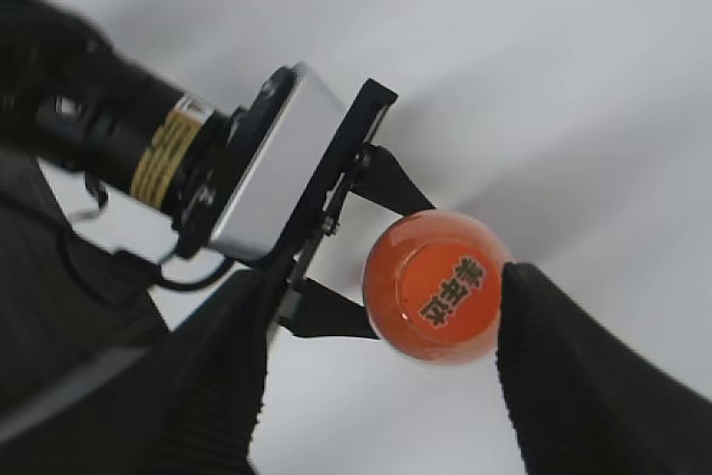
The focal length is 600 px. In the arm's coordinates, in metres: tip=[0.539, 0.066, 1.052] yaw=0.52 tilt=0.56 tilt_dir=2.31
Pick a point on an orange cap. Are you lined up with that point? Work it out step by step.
Orange cap: at (431, 281)
Going straight down, the gripper lands at: (408, 294)
Gap right in the picture ≈ 0.007 m
Gap up in the picture ≈ 0.004 m
Picture right, in the arm's axes = (cos(yaw), sin(yaw)) = (cos(0.52), sin(0.52)) = (0.868, 0.497)
Picture up, in the arm's axes = (-sin(yaw), cos(yaw)) = (-0.497, 0.868)
Move = gap right × picture right + gap up × picture up = 0.007 × (0.868, 0.497) + 0.004 × (-0.497, 0.868) = (0.004, 0.007) m
New position = tip + move = (0.539, 0.066) + (0.004, 0.007) = (0.543, 0.073) m
Length of the move = √(0.004² + 0.007²) = 0.008 m
Lined up (within 0.02 m)? 0.008 < 0.02, so yes
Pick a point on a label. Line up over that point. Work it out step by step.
Label: at (172, 141)
Going straight down, the gripper lands at: (408, 294)
Gap right in the picture ≈ -0.115 m
Gap up in the picture ≈ 0.065 m
Picture right, in the arm's axes = (cos(yaw), sin(yaw)) = (cos(0.52), sin(0.52)) = (0.868, 0.497)
Picture up, in the arm's axes = (-sin(yaw), cos(yaw)) = (-0.497, 0.868)
Move = gap right × picture right + gap up × picture up = -0.115 × (0.868, 0.497) + 0.065 × (-0.497, 0.868) = (-0.132, -0.001) m
New position = tip + move = (0.539, 0.066) + (-0.132, -0.001) = (0.407, 0.065) m
Length of the move = √((-0.132)² + (-0.001)²) = 0.132 m
Lined up before moving (within 0.02 m)? 0.132 ≥ 0.02, so no
